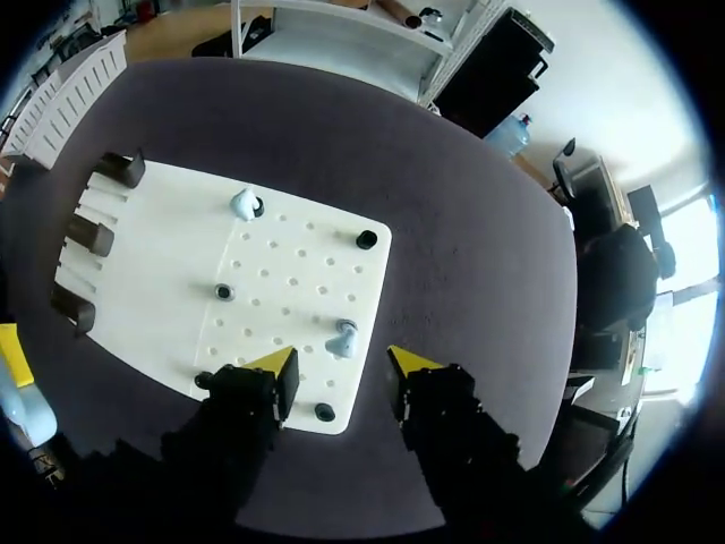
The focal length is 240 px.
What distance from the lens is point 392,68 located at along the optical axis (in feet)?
3.734

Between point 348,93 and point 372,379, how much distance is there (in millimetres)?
276

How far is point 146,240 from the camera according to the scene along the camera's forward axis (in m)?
0.130

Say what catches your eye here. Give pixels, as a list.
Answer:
- dark stands (90,235)

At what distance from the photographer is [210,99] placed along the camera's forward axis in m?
0.173

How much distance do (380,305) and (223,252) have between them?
11.6 cm

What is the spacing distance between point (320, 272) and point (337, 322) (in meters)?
0.035

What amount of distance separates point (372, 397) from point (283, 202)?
156mm

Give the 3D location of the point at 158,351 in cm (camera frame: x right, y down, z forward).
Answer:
(-13.1, 6.1, 11.8)

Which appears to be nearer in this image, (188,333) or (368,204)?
(188,333)

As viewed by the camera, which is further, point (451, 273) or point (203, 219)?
point (451, 273)

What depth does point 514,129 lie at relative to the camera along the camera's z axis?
1.022 m

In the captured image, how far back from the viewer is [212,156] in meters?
0.163

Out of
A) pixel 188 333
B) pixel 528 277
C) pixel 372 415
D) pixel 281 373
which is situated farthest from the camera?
pixel 528 277

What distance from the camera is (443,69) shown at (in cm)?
82.3

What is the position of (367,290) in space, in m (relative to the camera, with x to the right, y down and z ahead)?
(0.013, 0.018, 0.165)

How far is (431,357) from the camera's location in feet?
0.572

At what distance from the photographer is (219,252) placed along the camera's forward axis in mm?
144
